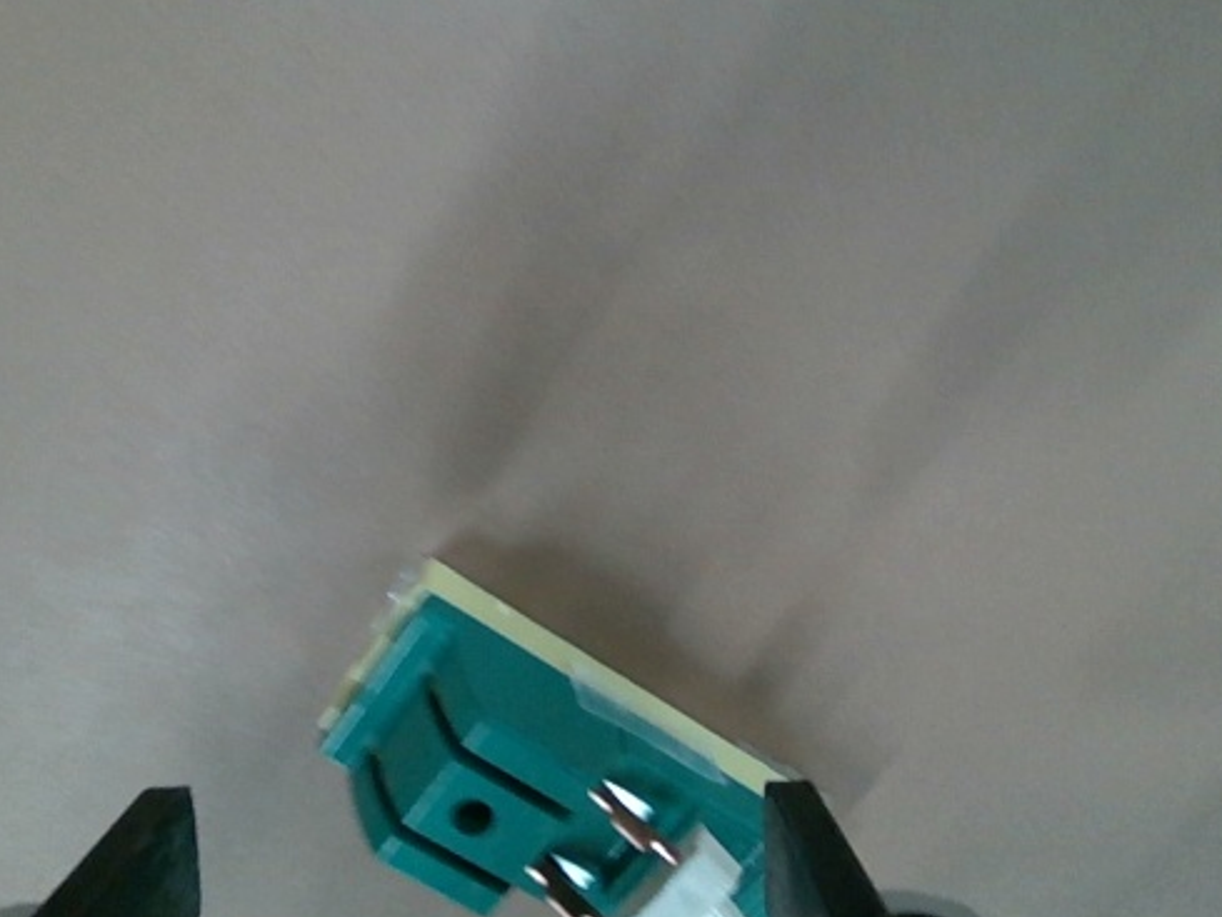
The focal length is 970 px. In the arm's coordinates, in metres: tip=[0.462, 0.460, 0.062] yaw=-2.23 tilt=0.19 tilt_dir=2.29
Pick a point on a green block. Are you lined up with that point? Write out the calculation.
Green block: pixel (541, 785)
Going straight down, the gripper lands at: (493, 717)
Gap right in the image ≈ 0.009 m
Gap up in the image ≈ -0.015 m
Image right, in the arm's axes = (cos(yaw), sin(yaw)) = (cos(-2.23), sin(-2.23)) = (-0.612, -0.790)
Image up, in the arm's axes = (-sin(yaw), cos(yaw)) = (0.790, -0.612)
Move = gap right × image right + gap up × image up = 0.009 × (-0.612, -0.790) + (-0.015) × (0.790, -0.612) = (-0.017, 0.002) m
New position = tip + move = (0.462, 0.460) + (-0.017, 0.002) = (0.445, 0.462) m
Length of the move = √((-0.017)² + 0.002²) = 0.017 m
Lined up (within 0.02 m)? 0.017 < 0.02, so yes
